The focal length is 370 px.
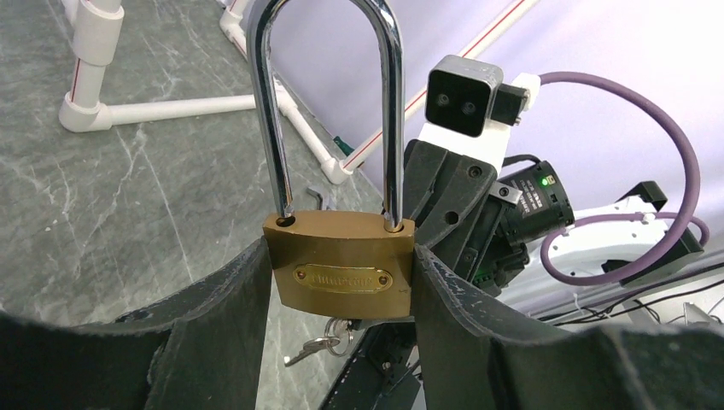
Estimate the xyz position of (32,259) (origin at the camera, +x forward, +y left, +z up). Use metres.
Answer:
(0.357, 0.322, -0.051)

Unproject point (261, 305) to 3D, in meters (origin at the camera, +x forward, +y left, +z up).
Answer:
(0.119, 0.032, -0.032)

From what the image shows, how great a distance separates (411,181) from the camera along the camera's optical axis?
222 millimetres

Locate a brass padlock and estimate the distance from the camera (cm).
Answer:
[340, 273], 13.8 cm

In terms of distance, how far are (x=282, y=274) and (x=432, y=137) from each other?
152mm

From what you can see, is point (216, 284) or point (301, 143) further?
point (301, 143)

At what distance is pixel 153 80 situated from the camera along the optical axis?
56.5cm

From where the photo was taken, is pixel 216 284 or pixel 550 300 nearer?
pixel 216 284

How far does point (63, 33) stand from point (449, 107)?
56.6 cm

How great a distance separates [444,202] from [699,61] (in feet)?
1.988

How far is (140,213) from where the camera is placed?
45.0 cm

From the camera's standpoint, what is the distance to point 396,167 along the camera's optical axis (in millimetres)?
122

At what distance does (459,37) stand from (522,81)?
1.620ft

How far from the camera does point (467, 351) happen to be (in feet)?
0.232

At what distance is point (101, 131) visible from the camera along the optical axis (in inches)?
18.45

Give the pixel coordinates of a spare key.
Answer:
(320, 346)

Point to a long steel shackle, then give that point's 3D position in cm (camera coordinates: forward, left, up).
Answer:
[393,111], at (11.2, -1.0, 2.9)

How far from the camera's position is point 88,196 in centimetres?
42.0

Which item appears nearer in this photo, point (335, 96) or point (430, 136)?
point (430, 136)

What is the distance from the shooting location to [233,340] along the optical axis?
0.093m
